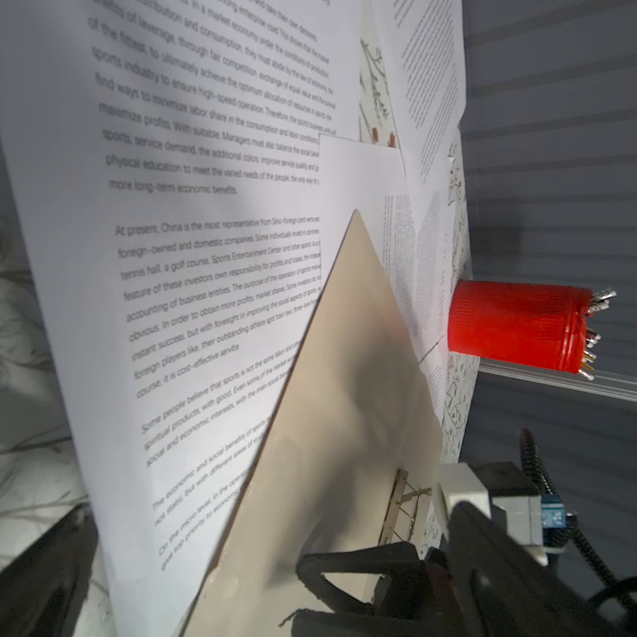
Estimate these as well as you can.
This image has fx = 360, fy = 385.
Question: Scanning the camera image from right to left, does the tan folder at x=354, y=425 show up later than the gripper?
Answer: no

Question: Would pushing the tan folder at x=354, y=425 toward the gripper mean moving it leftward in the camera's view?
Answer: yes

